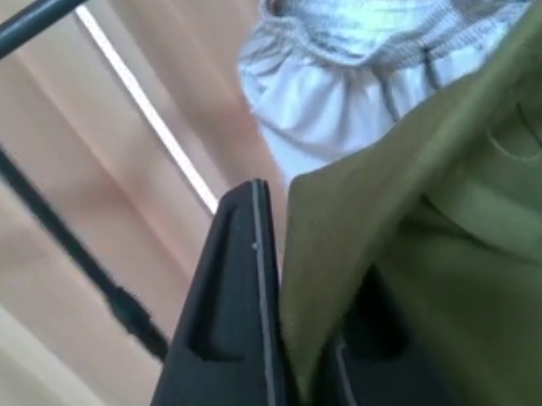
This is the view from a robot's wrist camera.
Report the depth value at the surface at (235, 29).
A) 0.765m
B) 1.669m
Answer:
A
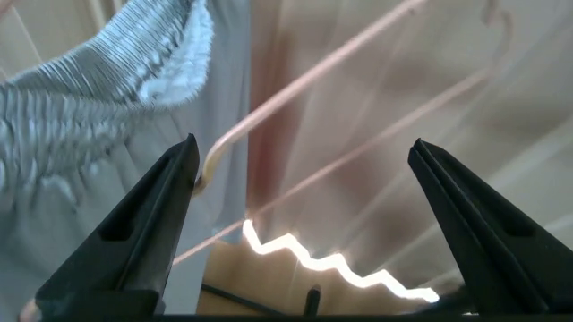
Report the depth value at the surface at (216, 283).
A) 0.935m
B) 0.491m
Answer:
A
